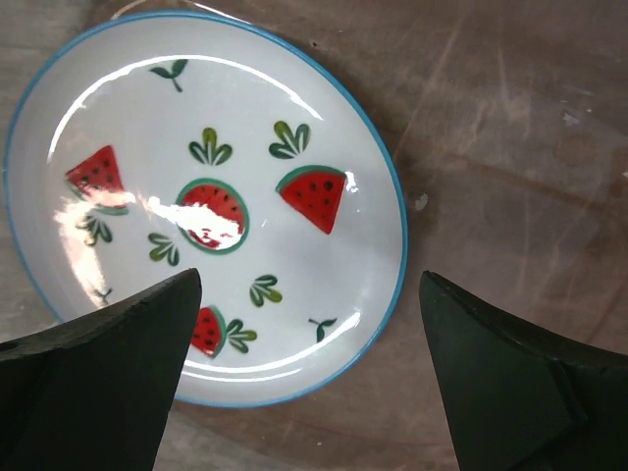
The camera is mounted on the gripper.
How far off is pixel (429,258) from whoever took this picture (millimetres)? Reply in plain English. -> Measured from the camera, pixel (429,258) is 205 millimeters away.
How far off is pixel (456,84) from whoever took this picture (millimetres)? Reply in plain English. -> Measured from the camera, pixel (456,84) is 175 millimeters away.
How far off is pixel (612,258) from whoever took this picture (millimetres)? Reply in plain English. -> Measured from the camera, pixel (612,258) is 192 millimeters away.
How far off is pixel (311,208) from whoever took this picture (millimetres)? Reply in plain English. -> Measured from the camera, pixel (311,208) is 192 millimeters away.
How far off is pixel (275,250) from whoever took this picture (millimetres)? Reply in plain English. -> Measured from the camera, pixel (275,250) is 202 millimeters away.
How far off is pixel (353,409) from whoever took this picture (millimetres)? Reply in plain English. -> Measured from the camera, pixel (353,409) is 247 millimeters away.
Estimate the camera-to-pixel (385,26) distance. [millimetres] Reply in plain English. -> The estimated depth of pixel (385,26) from the camera is 171 millimeters.
